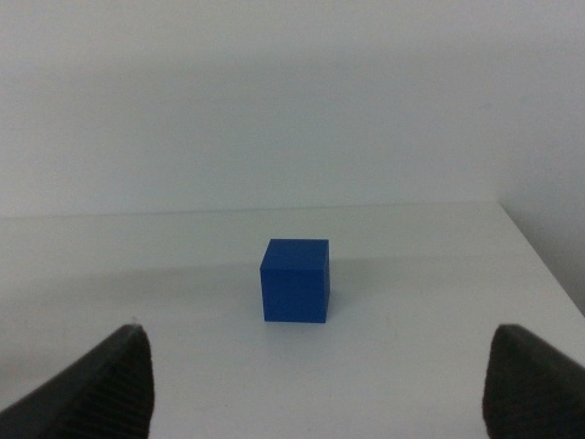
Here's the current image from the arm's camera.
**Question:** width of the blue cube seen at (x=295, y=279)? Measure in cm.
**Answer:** 5.3 cm

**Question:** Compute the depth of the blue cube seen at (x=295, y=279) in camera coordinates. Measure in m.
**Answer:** 0.426 m

